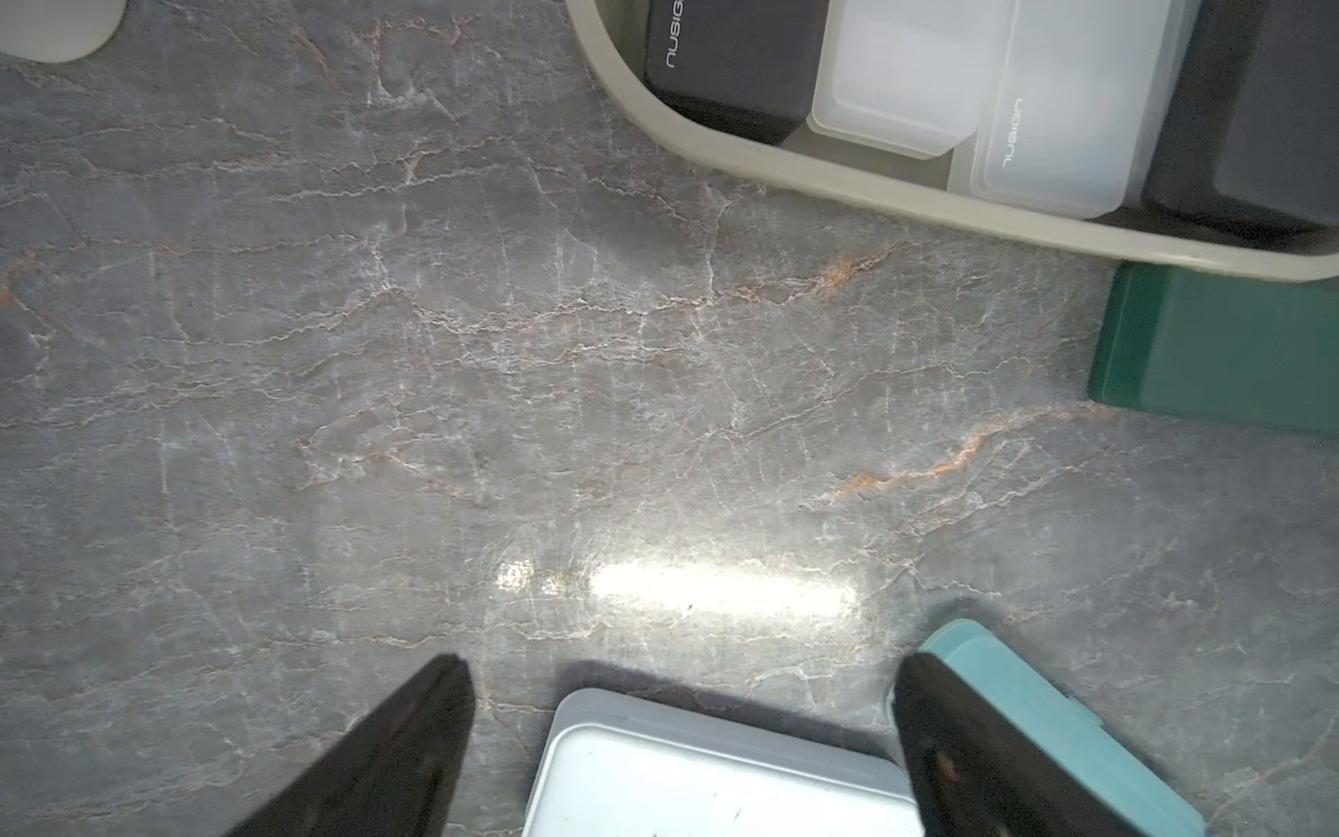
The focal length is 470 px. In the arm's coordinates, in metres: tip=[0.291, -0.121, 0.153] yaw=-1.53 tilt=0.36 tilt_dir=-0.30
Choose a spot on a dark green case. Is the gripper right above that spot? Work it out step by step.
Dark green case: pixel (1211, 347)
Spot straight below the gripper: (639, 480)
Gap right in the picture ≈ 0.270 m
Gap up in the picture ≈ 0.061 m
Picture right, in the arm's axes = (cos(yaw), sin(yaw)) = (cos(-1.53), sin(-1.53)) = (0.041, -0.999)
Picture up, in the arm's axes = (-sin(yaw), cos(yaw)) = (0.999, 0.041)
Move = gap right × picture right + gap up × picture up = 0.270 × (0.041, -0.999) + 0.061 × (0.999, 0.041) = (0.072, -0.267) m
Target = tip + move = (0.291, -0.121) + (0.072, -0.267) = (0.363, -0.388) m
Distance to move = √(0.072² + (-0.267)²) = 0.277 m
Lined up (within 0.02 m)? 0.277 ≥ 0.02, so no
